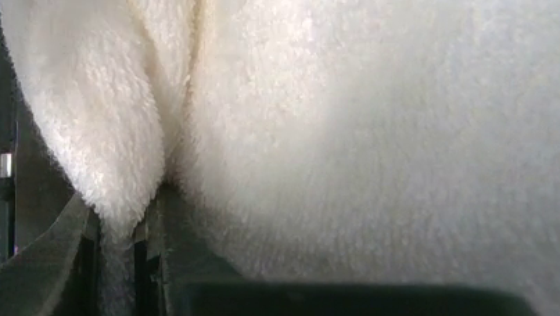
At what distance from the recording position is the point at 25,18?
0.124 metres

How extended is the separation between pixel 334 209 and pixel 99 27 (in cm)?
6.2

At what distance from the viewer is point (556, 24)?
84mm

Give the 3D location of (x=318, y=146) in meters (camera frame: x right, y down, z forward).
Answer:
(0.006, -0.002, 0.110)

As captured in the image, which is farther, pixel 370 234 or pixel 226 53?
pixel 226 53

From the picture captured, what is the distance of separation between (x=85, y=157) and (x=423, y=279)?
0.214 feet

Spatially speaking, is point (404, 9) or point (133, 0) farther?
point (133, 0)

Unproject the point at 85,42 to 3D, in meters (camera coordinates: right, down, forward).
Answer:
(-0.041, -0.024, 0.121)

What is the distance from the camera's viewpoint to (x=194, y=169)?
13.0cm

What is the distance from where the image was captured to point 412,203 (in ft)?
0.321

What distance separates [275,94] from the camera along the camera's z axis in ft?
0.382

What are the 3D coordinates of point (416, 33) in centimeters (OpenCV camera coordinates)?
(2.0, -1.9, 9.7)

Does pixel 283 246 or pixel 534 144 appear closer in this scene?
pixel 534 144

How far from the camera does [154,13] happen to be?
0.126m

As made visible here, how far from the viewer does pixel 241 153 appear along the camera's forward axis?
0.400 ft

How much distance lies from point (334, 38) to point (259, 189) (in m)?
0.032

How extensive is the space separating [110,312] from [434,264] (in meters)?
0.054

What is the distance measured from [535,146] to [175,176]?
0.073 meters

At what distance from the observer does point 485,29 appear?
90 millimetres

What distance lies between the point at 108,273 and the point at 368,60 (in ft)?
0.198

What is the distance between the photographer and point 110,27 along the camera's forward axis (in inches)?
4.84
